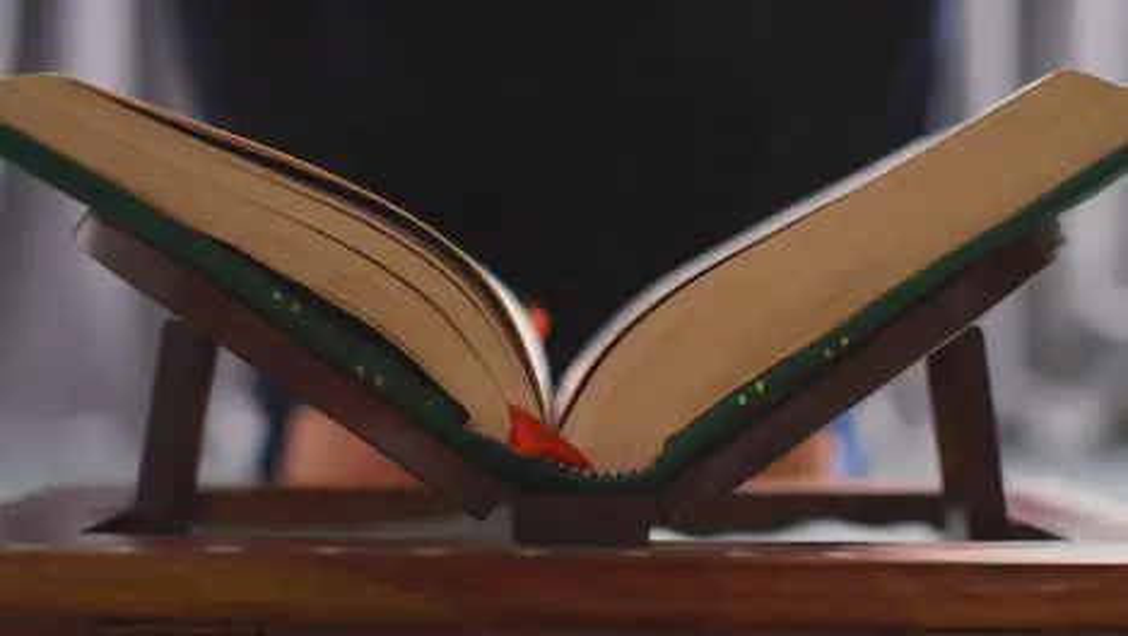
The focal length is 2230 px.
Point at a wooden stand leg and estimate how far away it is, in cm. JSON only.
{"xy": [967, 437], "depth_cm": 66.5}
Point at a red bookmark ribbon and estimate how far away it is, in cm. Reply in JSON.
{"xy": [541, 439], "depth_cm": 55.6}
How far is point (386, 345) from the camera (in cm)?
55.6
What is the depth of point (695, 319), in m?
0.570
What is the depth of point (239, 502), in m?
0.764
